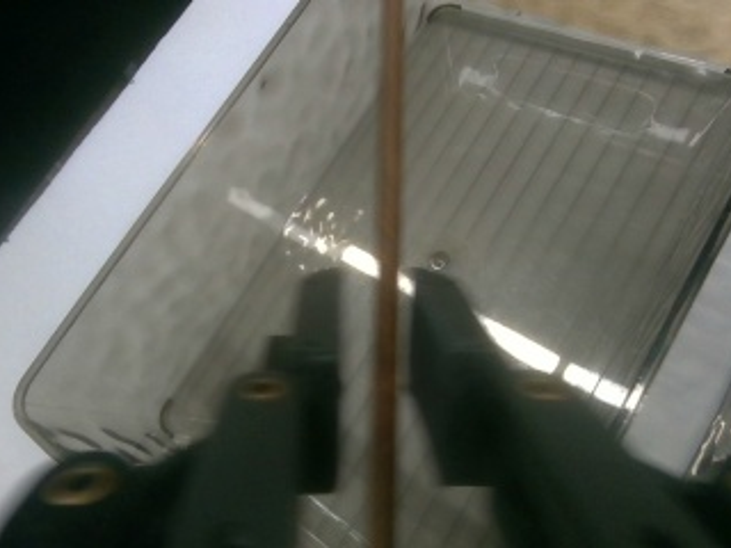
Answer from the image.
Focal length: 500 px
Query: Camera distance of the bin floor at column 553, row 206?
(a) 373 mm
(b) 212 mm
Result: b
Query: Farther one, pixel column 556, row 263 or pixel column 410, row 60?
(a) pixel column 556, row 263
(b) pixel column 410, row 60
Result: b
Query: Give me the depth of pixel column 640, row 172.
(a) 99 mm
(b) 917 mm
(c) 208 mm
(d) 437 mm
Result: c
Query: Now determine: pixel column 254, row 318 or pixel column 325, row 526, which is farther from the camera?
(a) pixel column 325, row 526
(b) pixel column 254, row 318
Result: b
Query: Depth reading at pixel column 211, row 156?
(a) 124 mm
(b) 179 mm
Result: b
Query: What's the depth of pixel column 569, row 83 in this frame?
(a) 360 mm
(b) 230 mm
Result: b
